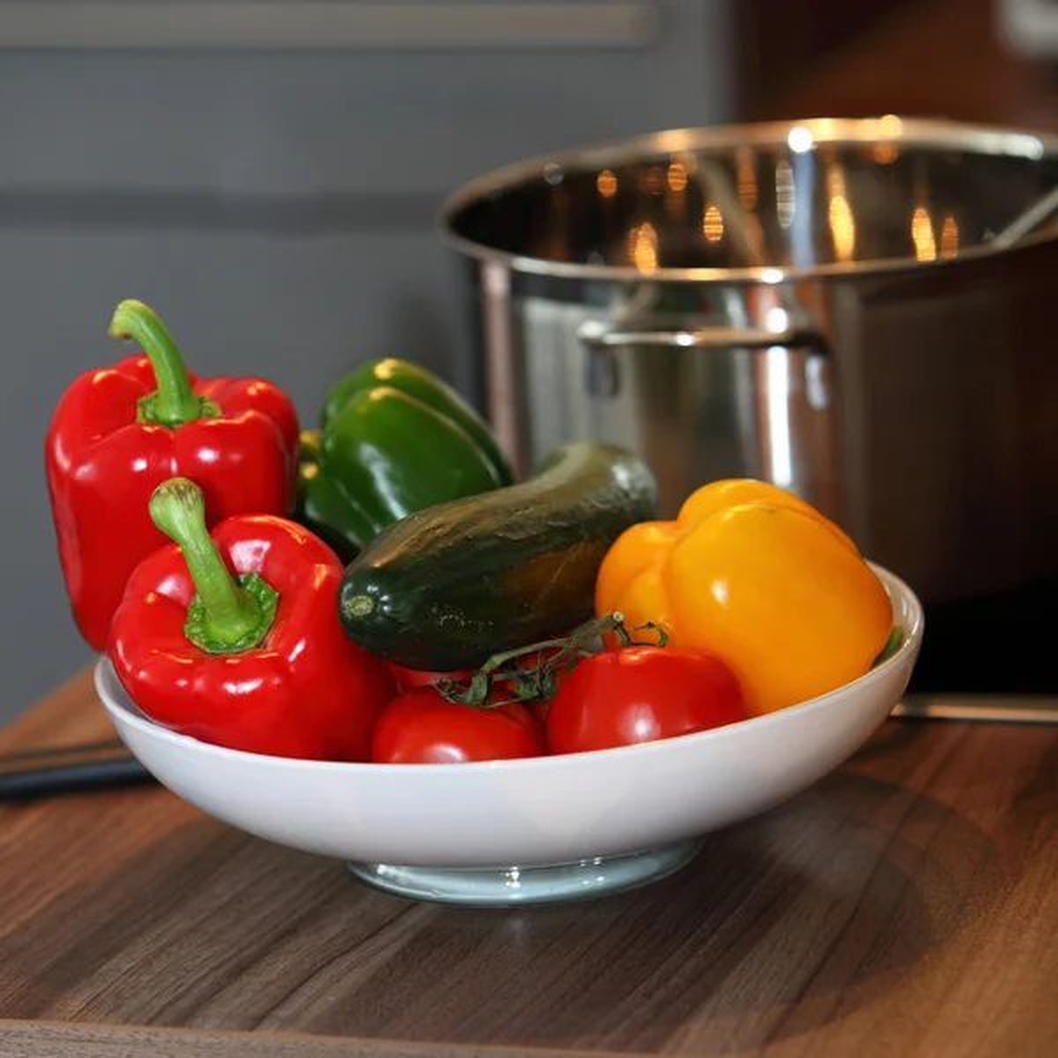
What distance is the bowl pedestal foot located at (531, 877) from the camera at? Somewhere near 40.9 inches.
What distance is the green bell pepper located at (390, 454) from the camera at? Somewhere near 45.8 inches.
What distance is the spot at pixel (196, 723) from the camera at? Somewhere near 40.0 inches.
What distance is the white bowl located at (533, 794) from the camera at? Somewhere near 38.4 inches.
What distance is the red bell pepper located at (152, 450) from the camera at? Somewhere near 44.0 inches.
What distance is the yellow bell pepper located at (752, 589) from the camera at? Somewhere near 40.4 inches.
